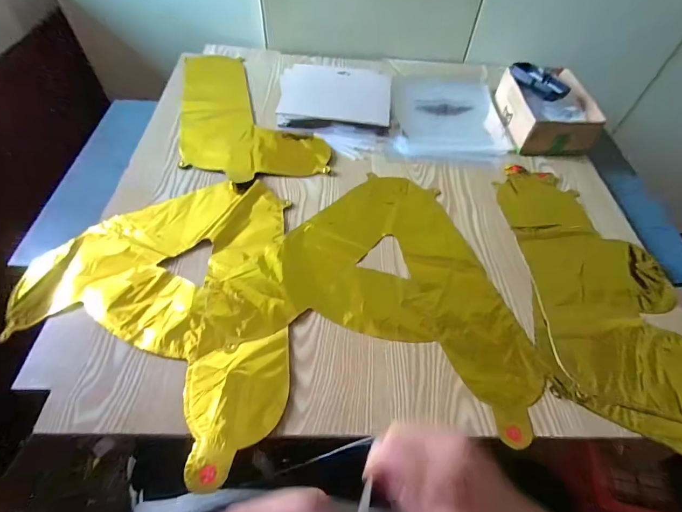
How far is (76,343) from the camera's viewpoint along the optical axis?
41.7 cm

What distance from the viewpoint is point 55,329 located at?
42.5 cm

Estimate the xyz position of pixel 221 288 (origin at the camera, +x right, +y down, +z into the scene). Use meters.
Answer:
(-0.151, 0.041, 0.463)

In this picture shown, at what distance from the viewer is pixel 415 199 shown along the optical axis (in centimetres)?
57.6

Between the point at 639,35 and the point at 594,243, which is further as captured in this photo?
the point at 639,35

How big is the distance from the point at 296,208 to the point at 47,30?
89.7 centimetres

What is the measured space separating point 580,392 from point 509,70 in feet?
1.925

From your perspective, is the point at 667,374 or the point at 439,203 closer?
the point at 667,374

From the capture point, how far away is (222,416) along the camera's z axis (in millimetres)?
374

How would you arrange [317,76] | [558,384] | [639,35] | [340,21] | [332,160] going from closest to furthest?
1. [558,384]
2. [332,160]
3. [317,76]
4. [340,21]
5. [639,35]

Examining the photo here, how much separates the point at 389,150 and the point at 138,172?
1.390ft

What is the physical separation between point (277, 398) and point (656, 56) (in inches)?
46.46

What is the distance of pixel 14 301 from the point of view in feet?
1.551

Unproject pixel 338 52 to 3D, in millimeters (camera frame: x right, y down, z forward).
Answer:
(-7, -486, 875)

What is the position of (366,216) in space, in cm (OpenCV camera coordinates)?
(3.8, -6.0, 55.8)

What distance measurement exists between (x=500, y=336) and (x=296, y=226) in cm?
31.1

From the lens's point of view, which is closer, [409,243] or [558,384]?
[558,384]

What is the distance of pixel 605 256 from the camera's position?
53.2cm

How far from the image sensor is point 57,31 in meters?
0.932

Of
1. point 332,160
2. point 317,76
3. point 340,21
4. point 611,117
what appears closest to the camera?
point 332,160

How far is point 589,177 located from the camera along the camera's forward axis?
63.5cm

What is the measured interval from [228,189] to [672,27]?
108.4 cm

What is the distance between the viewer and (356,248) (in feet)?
1.714
